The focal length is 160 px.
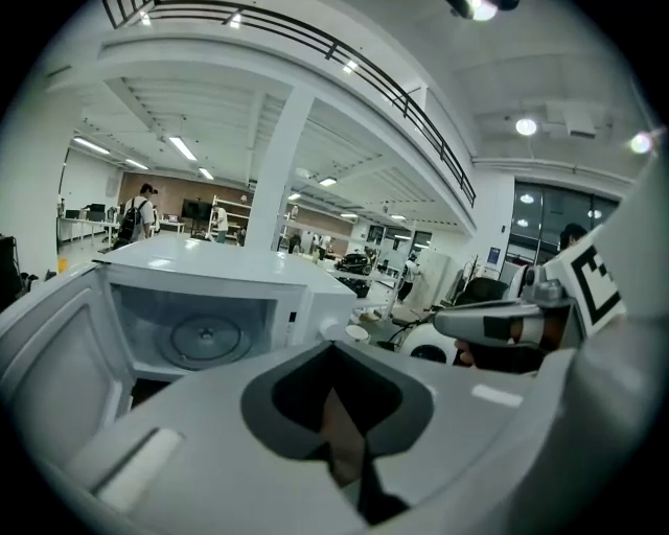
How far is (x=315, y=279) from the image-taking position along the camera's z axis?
1.006ft

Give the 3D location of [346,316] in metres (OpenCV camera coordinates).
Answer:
(0.026, 0.090, 0.288)

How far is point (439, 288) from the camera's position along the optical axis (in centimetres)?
433.8

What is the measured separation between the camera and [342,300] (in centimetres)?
27.3

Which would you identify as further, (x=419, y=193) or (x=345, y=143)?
(x=419, y=193)

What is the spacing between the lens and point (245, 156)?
284.1cm

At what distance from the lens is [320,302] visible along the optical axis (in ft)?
0.827

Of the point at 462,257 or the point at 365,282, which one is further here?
the point at 462,257

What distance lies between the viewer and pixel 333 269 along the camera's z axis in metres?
1.861

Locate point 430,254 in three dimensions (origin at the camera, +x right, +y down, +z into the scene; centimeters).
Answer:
(306.4, -43.7, 451.2)

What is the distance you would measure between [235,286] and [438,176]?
2982mm

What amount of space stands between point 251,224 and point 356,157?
2.192 meters

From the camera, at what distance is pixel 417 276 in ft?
15.762

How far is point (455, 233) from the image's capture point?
4.213 metres

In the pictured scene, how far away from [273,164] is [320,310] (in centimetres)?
122.1

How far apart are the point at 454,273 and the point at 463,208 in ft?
6.921

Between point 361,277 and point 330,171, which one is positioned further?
point 330,171
